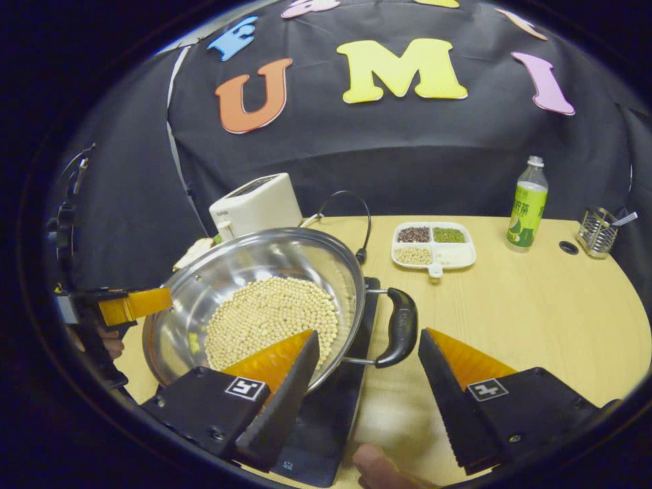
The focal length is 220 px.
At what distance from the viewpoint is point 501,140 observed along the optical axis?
0.398 meters

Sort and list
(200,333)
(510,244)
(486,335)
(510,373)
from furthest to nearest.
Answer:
(510,244), (200,333), (486,335), (510,373)

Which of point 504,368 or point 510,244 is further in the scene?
point 510,244

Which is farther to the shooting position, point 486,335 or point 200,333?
point 200,333

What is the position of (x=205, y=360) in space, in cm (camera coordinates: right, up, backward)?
(-15.7, -15.5, -20.0)

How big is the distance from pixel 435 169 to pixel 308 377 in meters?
0.630

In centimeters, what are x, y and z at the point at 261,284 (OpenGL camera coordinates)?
(-9.2, -6.3, -29.5)

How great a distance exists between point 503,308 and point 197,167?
39.31 inches

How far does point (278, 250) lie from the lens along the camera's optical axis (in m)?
0.303

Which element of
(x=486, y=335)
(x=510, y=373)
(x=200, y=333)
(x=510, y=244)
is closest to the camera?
(x=510, y=373)

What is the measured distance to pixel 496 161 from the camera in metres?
0.442

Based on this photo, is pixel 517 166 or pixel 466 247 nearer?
pixel 466 247

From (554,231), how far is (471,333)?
0.434 m

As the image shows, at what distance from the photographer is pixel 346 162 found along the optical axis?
0.610 metres

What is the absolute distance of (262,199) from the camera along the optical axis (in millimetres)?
420

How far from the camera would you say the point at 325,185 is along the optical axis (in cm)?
67.0

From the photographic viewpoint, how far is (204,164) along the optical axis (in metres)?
0.687

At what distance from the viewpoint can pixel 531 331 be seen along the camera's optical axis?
0.558 ft

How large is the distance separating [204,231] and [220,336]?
28.74 inches

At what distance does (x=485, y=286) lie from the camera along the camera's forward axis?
271 mm

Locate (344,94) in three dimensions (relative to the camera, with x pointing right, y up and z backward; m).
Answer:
(0.026, 0.501, -0.496)

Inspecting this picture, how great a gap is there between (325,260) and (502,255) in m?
0.342

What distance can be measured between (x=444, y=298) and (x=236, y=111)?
846mm
